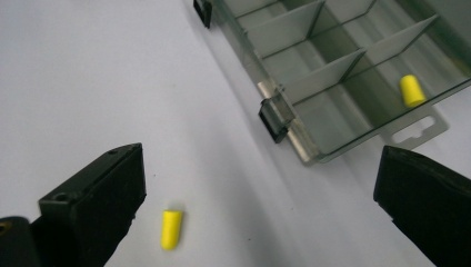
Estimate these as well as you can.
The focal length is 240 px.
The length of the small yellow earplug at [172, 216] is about 2.4 cm.
